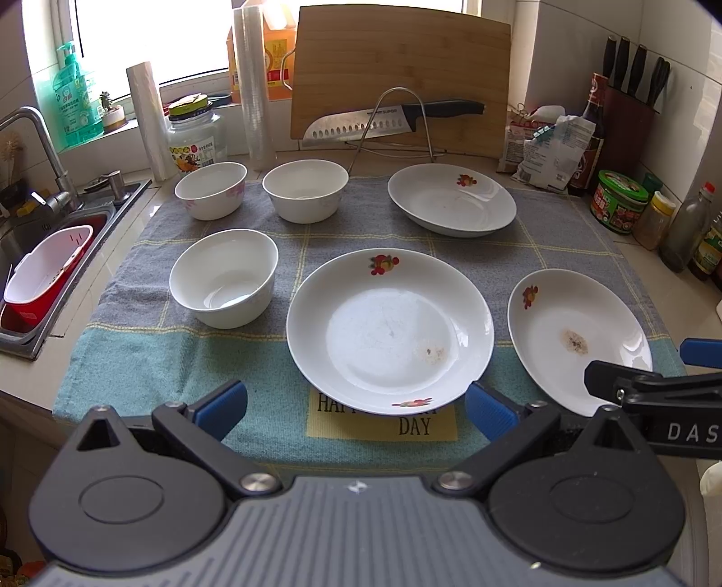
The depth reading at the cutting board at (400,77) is 44.4 cm.
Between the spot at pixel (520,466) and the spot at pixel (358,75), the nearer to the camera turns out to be the spot at pixel (520,466).
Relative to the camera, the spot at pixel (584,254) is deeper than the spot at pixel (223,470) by 34.1 cm.
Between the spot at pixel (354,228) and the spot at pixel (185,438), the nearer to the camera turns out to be the spot at pixel (185,438).
